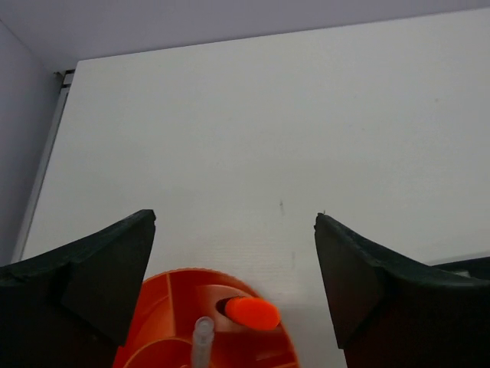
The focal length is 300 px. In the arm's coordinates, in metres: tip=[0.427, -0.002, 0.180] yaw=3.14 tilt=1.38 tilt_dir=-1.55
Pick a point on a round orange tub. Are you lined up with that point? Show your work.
Round orange tub: at (178, 297)
Spot straight below the gripper: (260, 283)
Gap right in the image ≈ -0.050 m
Gap up in the image ≈ -0.025 m
Image right, in the arm's axes = (cos(yaw), sin(yaw)) = (cos(3.14), sin(3.14)) = (-1.000, 0.002)
Image up, in the arm's axes = (-sin(yaw), cos(yaw)) = (-0.002, -1.000)
Move = gap right × image right + gap up × image up = -0.050 × (-1.000, 0.002) + (-0.025) × (-0.002, -1.000) = (0.050, 0.025) m
Target = tip + move = (0.427, -0.002) + (0.050, 0.025) = (0.477, 0.023) m
Length of the move = √(0.050² + 0.025²) = 0.056 m
Lined up (within 0.02 m)? 0.056 ≥ 0.02, so no
